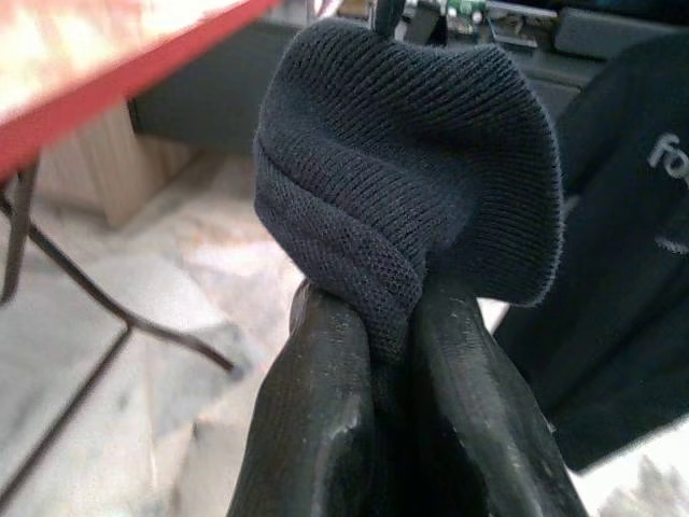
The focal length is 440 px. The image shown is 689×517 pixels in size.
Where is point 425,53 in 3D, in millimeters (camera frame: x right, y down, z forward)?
(14, -36, 75)

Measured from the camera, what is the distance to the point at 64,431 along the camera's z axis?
0.727 metres

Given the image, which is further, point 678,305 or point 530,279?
point 678,305

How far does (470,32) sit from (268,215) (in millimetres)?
976

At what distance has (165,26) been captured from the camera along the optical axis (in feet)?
0.992

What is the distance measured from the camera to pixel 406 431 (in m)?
0.066

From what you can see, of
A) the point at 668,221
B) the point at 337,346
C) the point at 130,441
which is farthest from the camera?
the point at 130,441

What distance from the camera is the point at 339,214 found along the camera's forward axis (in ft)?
0.244

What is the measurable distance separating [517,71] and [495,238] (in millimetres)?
32

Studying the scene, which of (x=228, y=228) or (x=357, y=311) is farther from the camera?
(x=228, y=228)

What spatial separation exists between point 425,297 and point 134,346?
2.965 feet

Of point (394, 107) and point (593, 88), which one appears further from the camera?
point (593, 88)

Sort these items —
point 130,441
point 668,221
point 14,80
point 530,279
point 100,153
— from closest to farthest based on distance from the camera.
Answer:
point 530,279, point 14,80, point 668,221, point 130,441, point 100,153

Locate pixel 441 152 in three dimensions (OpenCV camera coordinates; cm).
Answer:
(1.8, -2.0, 8.2)

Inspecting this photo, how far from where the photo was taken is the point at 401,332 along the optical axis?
0.069 metres

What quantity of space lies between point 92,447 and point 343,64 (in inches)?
32.89

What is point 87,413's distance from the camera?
75.2cm

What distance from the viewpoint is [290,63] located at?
0.274 ft

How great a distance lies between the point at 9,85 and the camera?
0.702 feet

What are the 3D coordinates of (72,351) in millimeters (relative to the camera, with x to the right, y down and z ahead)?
(-522, 176, 824)

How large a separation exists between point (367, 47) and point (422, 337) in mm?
51

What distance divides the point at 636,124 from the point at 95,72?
481 mm

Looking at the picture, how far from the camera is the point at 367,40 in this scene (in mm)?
76
